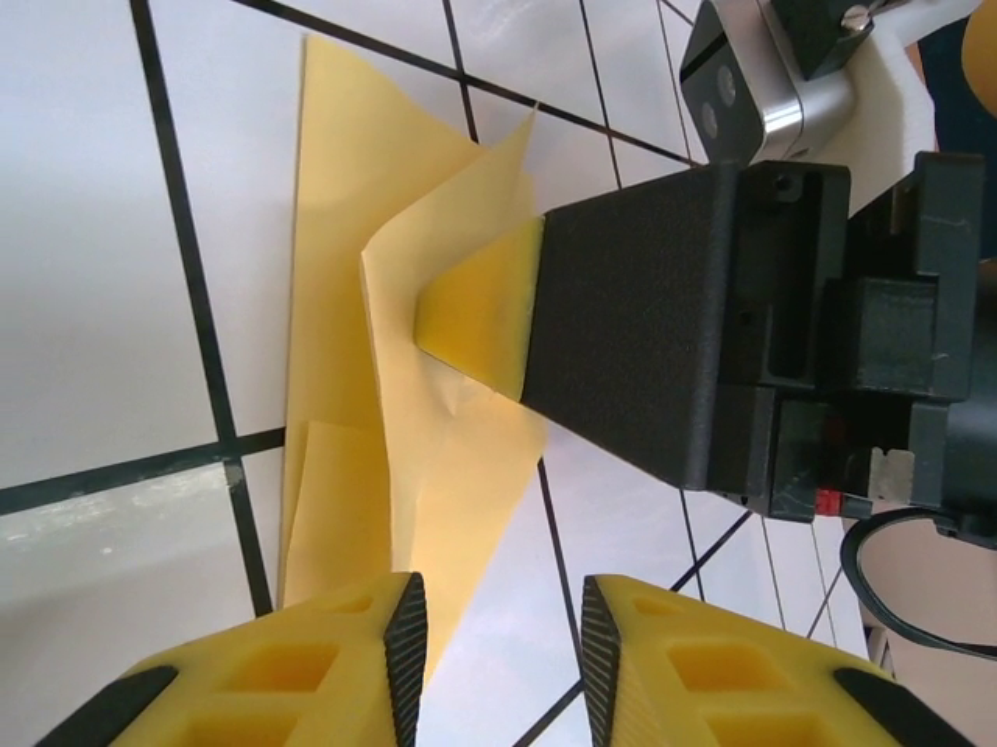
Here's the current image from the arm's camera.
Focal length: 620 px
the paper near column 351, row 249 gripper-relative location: 1 inch to the left, 1 inch up and 3 inches forward.
